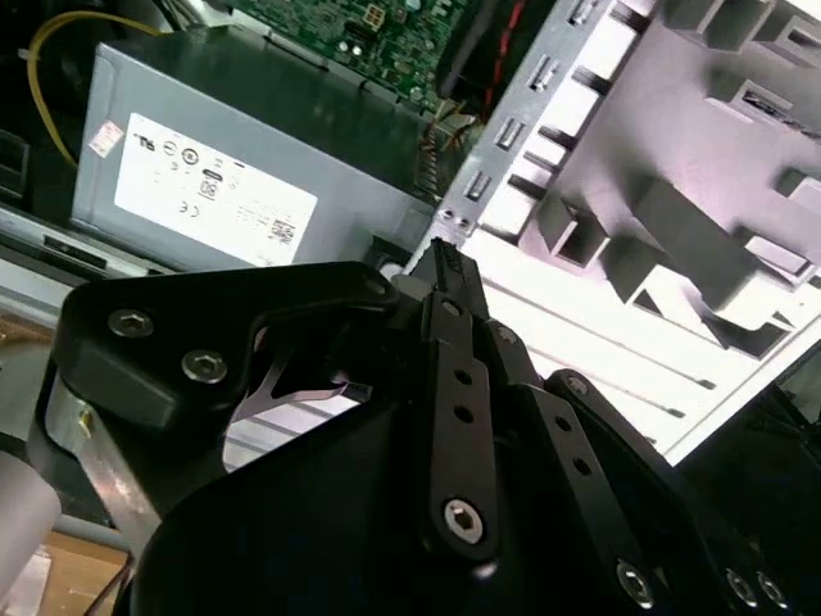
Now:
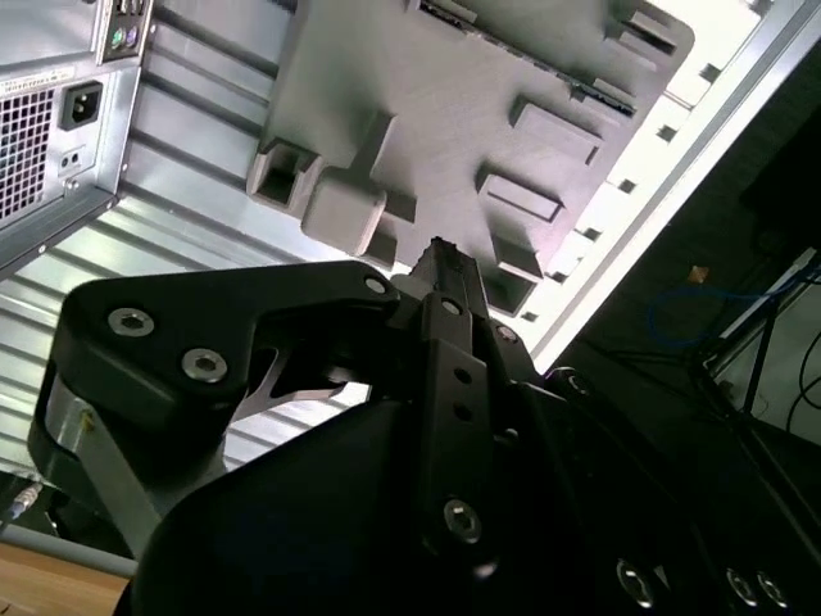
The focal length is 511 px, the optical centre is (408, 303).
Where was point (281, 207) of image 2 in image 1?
[577, 266]
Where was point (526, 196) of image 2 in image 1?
[779, 254]
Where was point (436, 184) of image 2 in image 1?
hidden
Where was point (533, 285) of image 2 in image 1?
[784, 333]
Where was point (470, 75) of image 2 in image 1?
[751, 149]
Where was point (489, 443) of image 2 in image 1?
on the gripper
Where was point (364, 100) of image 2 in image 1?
[650, 170]
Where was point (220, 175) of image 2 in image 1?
[492, 230]
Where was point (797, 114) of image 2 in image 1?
out of view
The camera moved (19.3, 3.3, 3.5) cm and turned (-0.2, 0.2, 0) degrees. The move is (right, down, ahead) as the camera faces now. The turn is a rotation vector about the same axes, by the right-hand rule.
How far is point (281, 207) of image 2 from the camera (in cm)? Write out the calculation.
Same point in image 1: (577, 266)
Lens distortion: small
With the camera's turn undone = (577, 266) rotated by (0.2, -0.2, 0) degrees = (575, 264)
Parallax in x = 575 - 281 = 294 px
Pixels from centre = 575 - 408 = 167 px
Depth = (focal length * move right - pixels from centre * move ahead) / parallax = (511 * 19.3 - 167 * 3.5) / 294 = (9862.3 - 584.5) / 294 = 9277.8 / 294 = 31.6 cm
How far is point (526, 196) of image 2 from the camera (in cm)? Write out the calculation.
Same point in image 1: (779, 254)
Lens distortion: small
With the camera's turn undone = (779, 254) rotated by (0.2, -0.2, 0) degrees = (776, 252)
Parallax in x = 776 - 526 = 250 px
Pixels from centre = 776 - 408 = 368 px
Depth = (focal length * move right - pixels from centre * move ahead) / parallax = (511 * 19.3 - 368 * 3.5) / 250 = (9862.3 - 1288) / 250 = 8574.3 / 250 = 34.3 cm
